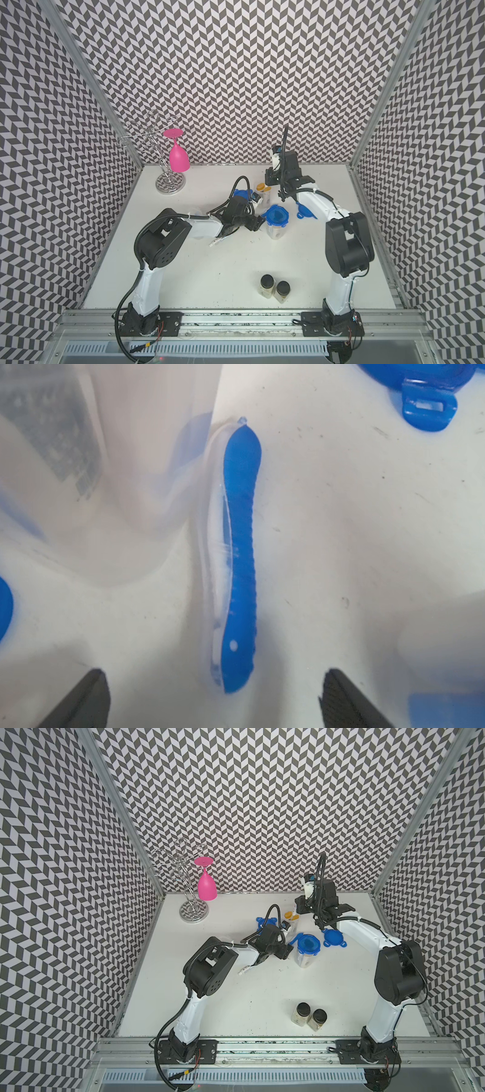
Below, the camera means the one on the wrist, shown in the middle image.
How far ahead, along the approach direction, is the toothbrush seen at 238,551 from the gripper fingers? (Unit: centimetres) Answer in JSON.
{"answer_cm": 3.9}
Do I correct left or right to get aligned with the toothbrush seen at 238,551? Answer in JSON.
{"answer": "right"}
